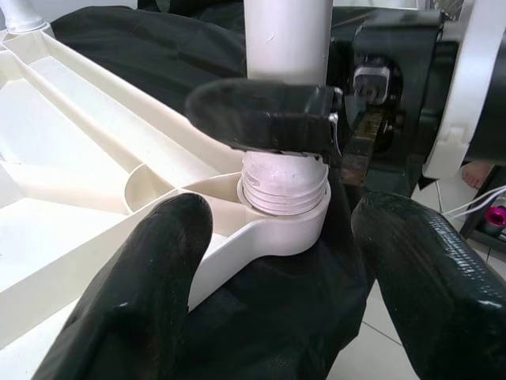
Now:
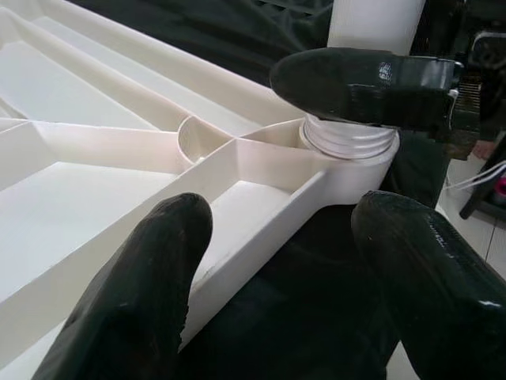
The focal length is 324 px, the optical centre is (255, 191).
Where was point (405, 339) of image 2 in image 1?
on the gripper
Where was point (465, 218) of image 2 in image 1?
hidden
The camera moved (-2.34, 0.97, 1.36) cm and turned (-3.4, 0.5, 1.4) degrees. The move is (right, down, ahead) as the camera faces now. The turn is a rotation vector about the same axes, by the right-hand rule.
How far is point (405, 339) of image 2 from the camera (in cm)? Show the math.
Same point in image 1: it moves with the camera, so can't triangulate
Depth ≈ 7.0 cm
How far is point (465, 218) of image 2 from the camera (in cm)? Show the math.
Same point in image 1: hidden, so can't triangulate
Depth ≈ 84.3 cm
